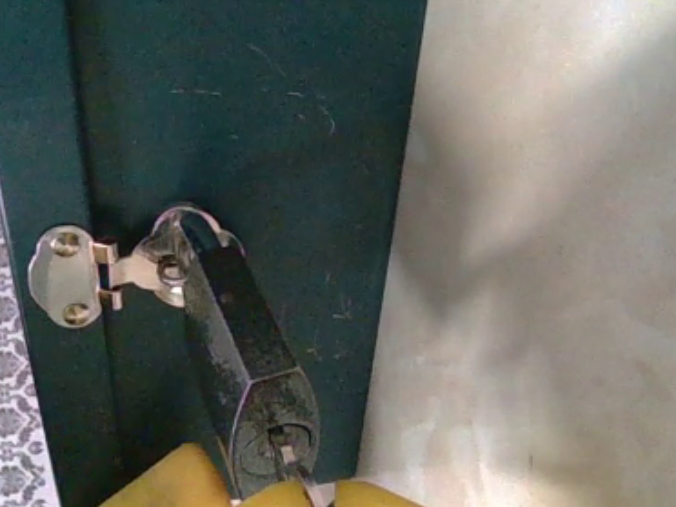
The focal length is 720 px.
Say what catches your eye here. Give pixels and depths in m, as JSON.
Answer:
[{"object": "tiny dark grey-black padlock", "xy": [251, 355], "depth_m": 0.104}, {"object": "small silver hasp", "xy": [79, 271], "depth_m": 0.125}, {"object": "small thin grey metal key", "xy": [315, 502], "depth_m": 0.084}]

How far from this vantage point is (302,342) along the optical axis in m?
0.159

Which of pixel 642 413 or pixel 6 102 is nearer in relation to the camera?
pixel 642 413

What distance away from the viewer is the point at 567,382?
9.3 centimetres

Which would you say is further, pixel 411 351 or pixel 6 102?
pixel 411 351

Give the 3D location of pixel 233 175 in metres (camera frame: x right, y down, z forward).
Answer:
(-0.019, -0.014, 0.132)

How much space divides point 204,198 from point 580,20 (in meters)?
0.073

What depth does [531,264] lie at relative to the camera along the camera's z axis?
99mm

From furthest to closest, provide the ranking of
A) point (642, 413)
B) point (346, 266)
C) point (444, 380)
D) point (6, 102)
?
point (346, 266) > point (444, 380) > point (6, 102) > point (642, 413)

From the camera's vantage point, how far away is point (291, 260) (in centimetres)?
14.7

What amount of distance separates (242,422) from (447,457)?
4.6 cm

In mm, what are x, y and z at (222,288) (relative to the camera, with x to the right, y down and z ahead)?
(-18, 5, 113)

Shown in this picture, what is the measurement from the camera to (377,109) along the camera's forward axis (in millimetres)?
134

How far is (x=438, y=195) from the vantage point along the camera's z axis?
12.7cm

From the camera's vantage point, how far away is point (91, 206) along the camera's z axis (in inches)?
4.85

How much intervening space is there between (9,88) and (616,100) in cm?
8.7

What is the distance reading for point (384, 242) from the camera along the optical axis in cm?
15.2
